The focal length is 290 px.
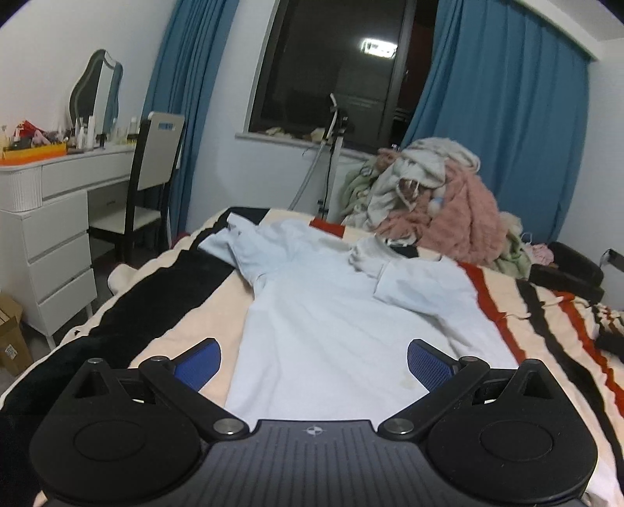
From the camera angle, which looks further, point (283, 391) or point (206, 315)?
point (206, 315)

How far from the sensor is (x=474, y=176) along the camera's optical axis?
121.4 cm

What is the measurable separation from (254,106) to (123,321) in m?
1.798

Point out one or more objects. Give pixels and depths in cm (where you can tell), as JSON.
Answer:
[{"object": "garment steamer pole", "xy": [332, 164], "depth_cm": 142.0}, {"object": "white dresser", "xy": [51, 218]}, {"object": "pale blue-white T-shirt", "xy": [328, 312], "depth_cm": 40.6}, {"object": "striped blanket", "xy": [546, 312], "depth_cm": 60.4}]

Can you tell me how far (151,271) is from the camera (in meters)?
0.368

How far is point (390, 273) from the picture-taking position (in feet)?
1.856

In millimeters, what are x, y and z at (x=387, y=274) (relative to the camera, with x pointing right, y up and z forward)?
(144, -3, 559)

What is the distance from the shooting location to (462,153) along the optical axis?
127.1 centimetres

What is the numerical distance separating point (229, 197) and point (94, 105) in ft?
3.569

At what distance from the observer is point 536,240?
5.571ft

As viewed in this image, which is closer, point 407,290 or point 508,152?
point 407,290

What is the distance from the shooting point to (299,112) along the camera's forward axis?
5.524ft

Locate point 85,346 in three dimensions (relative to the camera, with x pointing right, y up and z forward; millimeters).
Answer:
(-236, -76, 222)

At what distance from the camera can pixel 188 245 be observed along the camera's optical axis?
46.3cm

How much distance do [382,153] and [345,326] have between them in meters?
1.261

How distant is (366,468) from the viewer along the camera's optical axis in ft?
0.154

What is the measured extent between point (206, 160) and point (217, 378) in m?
1.826

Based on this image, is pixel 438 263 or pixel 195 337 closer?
pixel 195 337
